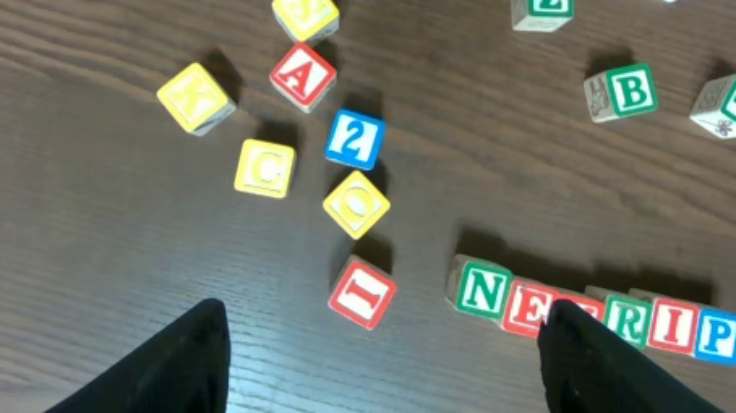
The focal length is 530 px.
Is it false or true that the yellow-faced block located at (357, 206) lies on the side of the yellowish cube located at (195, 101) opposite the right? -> false
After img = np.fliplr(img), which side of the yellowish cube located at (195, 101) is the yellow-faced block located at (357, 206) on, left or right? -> left
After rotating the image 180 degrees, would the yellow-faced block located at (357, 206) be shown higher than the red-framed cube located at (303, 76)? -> yes
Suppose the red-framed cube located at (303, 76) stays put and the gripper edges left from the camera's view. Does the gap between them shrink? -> yes
